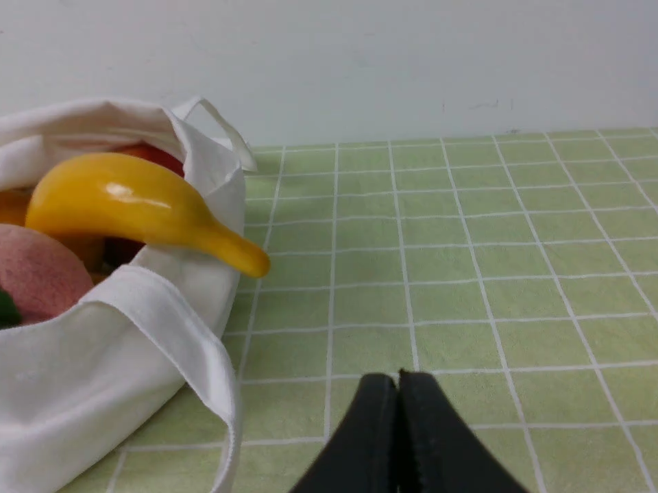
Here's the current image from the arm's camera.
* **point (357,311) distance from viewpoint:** 38.6 centimeters.
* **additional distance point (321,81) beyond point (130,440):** 23.7 centimeters.
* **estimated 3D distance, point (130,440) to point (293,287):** 13.9 centimeters.
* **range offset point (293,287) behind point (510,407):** 10.3 centimeters.
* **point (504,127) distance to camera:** 57.6 centimeters.
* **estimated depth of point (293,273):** 42.6 centimeters.
